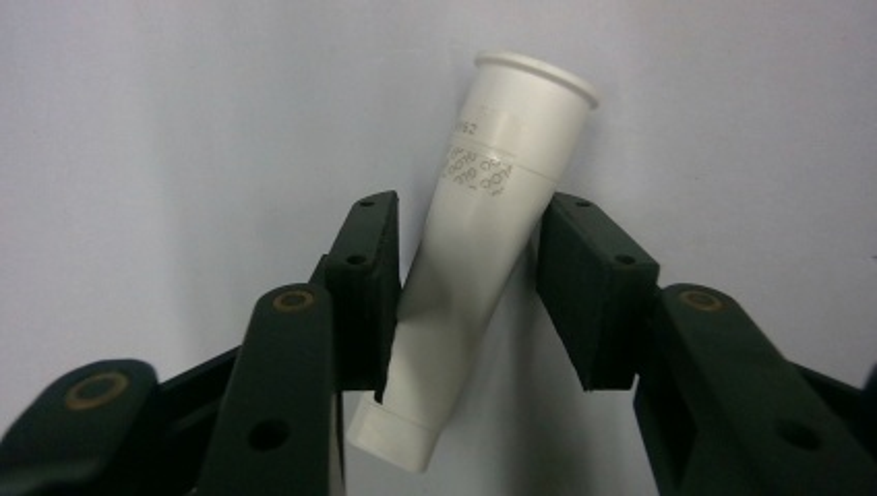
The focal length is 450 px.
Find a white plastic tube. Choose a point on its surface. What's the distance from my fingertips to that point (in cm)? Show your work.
Where the fingertips would meet: pixel (478, 256), depth ≈ 11.2 cm
White plastic tube: pixel (530, 102), depth ≈ 8.3 cm
Ahead = object depth - fingertip depth = 8.3 - 11.2 = -2.9 cm
Right of the fingertips ≈ 0.7 cm
Down from the fingertips ≈ -2.9 cm
Total distance = √(ahead² + right² + down²) = √((-2.9)² + 0.7² + (-2.9)²) = 4.2 cm
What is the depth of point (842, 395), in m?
0.061
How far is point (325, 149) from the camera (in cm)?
11.4
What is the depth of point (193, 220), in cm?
12.2
